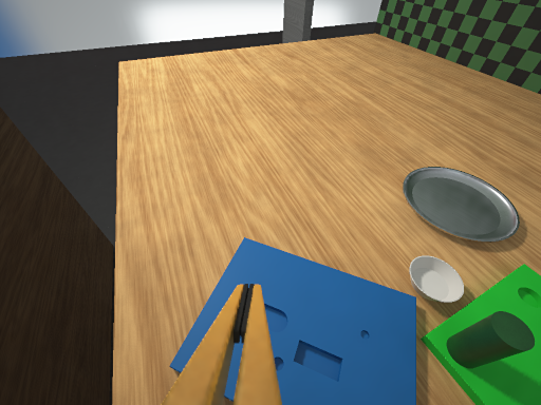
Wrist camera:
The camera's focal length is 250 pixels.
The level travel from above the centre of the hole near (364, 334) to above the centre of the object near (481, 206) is 0.24 m.
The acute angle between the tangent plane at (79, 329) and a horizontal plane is 90°.
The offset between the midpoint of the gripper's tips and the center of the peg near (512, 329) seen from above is 0.17 m.
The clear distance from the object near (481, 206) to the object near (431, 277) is 0.05 m.
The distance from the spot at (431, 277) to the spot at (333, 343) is 0.13 m.
